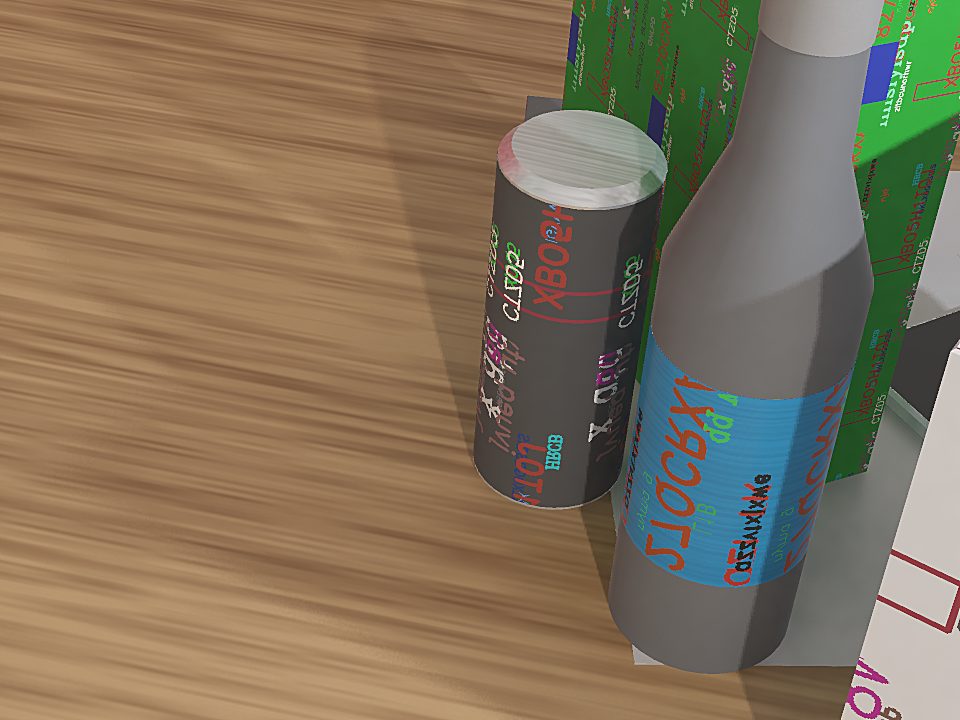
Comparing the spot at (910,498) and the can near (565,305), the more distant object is the can near (565,305).
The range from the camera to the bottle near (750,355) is 47.9 cm.
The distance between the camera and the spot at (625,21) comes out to 61.6 cm.
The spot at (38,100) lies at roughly 80.0 cm from the camera.
